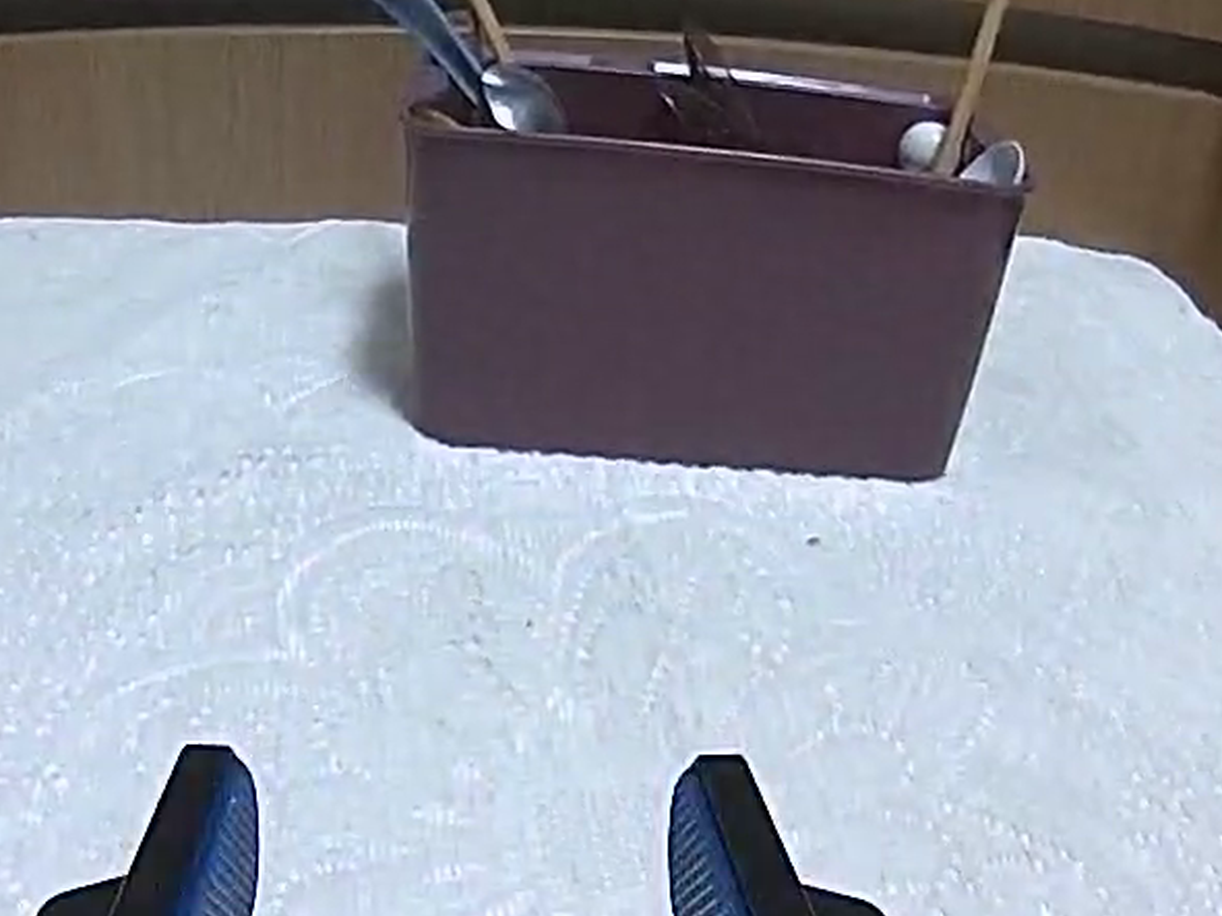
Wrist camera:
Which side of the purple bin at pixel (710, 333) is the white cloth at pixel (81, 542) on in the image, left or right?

left

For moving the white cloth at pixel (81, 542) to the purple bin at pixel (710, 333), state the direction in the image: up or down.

up

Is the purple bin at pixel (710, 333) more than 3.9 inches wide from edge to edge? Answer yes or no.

yes

